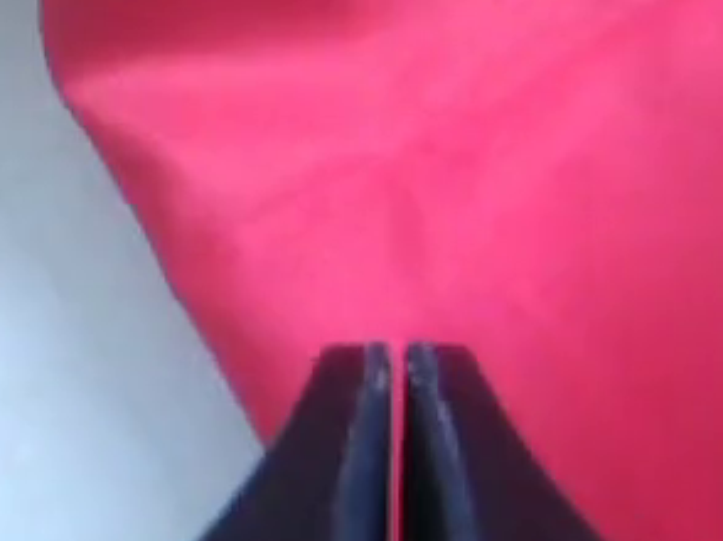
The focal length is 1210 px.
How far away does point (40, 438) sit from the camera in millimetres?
271

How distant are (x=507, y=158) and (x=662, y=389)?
5.6 centimetres

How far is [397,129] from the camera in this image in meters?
0.258

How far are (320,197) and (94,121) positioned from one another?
52 millimetres

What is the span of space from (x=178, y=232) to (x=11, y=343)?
0.048 meters

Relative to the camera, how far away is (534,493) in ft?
0.298

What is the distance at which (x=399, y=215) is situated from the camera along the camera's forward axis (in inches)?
10.03

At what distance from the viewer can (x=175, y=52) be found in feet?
0.857

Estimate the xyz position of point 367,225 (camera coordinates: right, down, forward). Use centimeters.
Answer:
(0.1, -1.0, 25.5)

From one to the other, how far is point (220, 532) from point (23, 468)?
0.198 m

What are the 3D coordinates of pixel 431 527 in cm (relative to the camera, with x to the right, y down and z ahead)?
(0.5, 1.9, 9.2)

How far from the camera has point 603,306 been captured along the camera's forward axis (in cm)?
24.6

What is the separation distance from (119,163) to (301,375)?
0.199 ft

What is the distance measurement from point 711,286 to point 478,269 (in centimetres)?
4.7

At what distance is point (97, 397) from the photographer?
0.270 meters

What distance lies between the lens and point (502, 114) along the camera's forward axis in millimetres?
255

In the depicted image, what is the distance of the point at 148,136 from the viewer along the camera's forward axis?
0.261 meters

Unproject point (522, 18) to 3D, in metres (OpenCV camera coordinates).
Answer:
(0.035, -0.054, 0.257)
